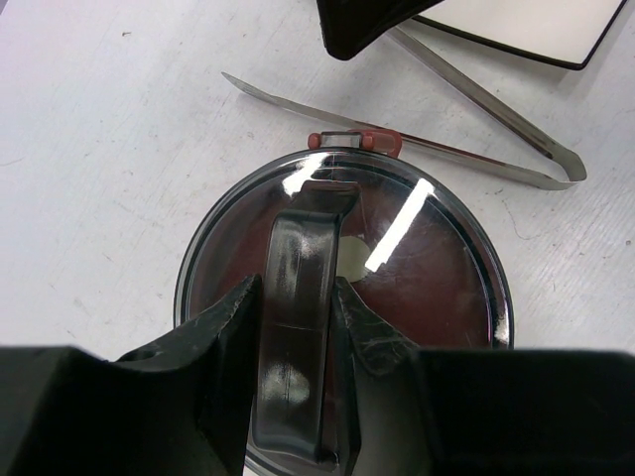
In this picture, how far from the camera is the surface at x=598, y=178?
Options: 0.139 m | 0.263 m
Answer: 0.263 m
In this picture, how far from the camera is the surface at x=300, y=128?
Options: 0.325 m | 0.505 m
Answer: 0.325 m
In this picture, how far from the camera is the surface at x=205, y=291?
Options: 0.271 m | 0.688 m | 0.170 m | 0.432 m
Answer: 0.170 m
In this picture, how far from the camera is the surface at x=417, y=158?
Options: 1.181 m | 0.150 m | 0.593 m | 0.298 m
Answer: 0.298 m
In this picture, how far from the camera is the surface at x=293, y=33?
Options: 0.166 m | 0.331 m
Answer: 0.331 m
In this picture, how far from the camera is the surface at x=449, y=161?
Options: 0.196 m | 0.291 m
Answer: 0.291 m
